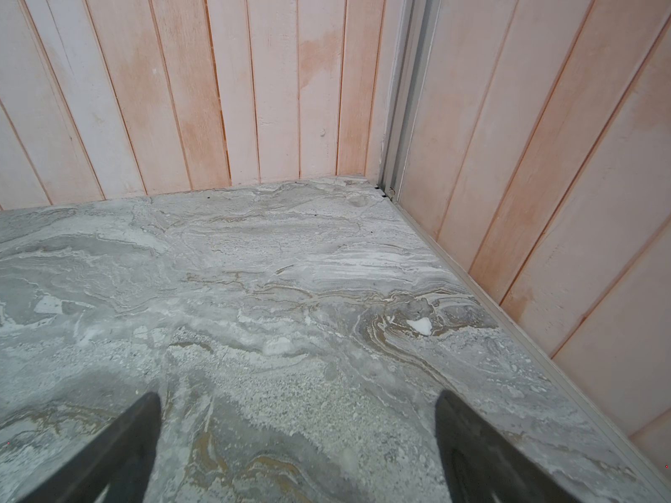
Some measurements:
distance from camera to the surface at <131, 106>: 36.5 cm
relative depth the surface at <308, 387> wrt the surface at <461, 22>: -14.0 cm
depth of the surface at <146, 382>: 20.4 cm
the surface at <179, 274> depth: 29.7 cm
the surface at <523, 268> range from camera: 31.8 cm
